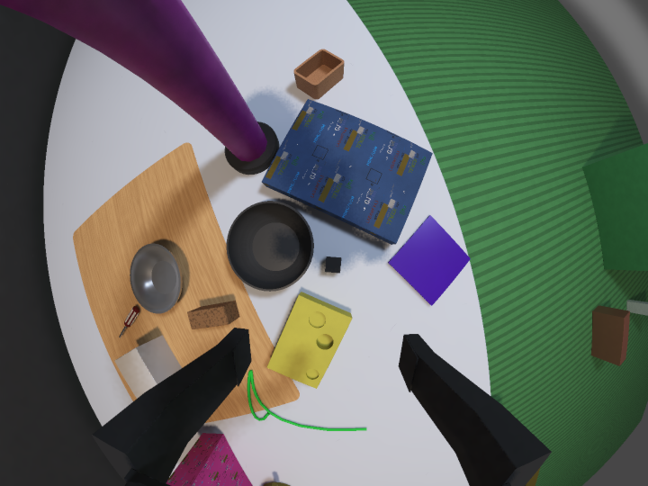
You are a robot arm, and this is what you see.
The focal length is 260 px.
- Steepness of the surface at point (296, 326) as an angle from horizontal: 0°
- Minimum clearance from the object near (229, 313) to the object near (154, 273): 30 millimeters
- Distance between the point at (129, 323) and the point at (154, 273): 124 millimeters
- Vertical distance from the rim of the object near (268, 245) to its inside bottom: 45 millimeters
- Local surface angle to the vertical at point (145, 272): 51°
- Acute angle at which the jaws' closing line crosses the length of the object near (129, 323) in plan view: 48°
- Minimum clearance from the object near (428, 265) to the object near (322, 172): 14 millimeters
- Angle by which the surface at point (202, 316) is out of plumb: 90°
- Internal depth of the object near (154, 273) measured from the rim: 31 millimeters
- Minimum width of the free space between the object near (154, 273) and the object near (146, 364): 52 millimeters
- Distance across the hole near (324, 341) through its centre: 25 millimeters
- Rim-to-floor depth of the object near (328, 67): 40 millimeters
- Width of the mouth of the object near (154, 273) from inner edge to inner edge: 110 millimeters
